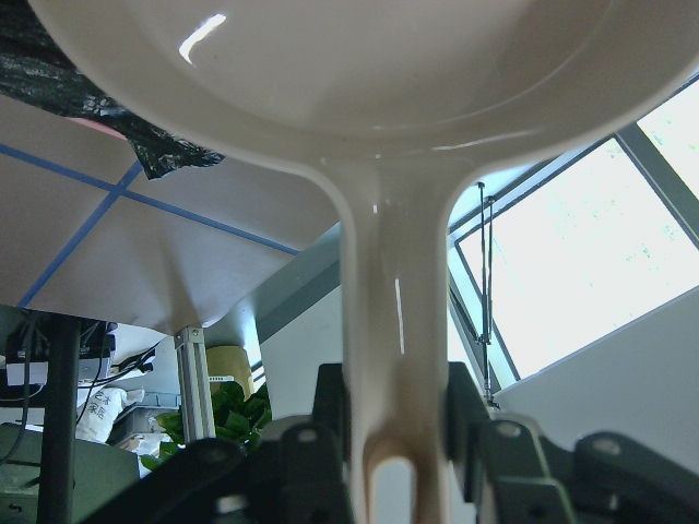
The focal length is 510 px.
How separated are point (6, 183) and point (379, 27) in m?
0.409

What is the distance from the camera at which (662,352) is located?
1394mm

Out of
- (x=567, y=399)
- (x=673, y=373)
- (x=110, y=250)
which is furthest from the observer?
(x=567, y=399)

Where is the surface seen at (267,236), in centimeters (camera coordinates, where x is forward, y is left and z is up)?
(61.2, 11.0, 2.9)

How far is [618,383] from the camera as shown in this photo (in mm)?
1455

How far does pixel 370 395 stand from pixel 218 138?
9.1 centimetres

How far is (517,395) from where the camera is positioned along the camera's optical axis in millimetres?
1666

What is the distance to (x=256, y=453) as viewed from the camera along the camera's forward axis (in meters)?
0.110

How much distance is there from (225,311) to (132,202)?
0.264 m

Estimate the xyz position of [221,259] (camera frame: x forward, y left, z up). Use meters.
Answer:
(0.627, 0.169, 0.002)

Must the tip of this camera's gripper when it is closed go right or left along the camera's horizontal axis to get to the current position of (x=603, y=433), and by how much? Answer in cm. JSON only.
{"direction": "right", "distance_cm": 4.0}

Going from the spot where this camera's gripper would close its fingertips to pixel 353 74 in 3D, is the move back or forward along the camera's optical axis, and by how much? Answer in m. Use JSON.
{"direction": "forward", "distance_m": 0.043}

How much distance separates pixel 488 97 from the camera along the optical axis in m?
0.206

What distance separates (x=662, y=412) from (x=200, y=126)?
5.071ft

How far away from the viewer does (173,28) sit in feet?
0.605

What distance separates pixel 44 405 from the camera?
67.9 cm

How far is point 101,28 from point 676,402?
156.4cm

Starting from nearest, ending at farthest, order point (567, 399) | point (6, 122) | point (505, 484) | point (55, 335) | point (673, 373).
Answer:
1. point (505, 484)
2. point (6, 122)
3. point (55, 335)
4. point (673, 373)
5. point (567, 399)

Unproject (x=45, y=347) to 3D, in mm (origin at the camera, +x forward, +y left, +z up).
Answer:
(718, 442, -123)

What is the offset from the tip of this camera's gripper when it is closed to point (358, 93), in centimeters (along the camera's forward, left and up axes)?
(4.5, 1.1, 10.5)

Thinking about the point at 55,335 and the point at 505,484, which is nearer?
the point at 505,484

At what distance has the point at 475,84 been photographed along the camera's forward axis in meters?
0.205

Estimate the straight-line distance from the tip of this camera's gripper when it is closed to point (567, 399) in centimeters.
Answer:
156.8

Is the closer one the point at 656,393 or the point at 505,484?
the point at 505,484

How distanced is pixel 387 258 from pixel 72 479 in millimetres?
672

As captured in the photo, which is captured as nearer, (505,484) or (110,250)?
(505,484)

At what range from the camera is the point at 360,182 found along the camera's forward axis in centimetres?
15.7
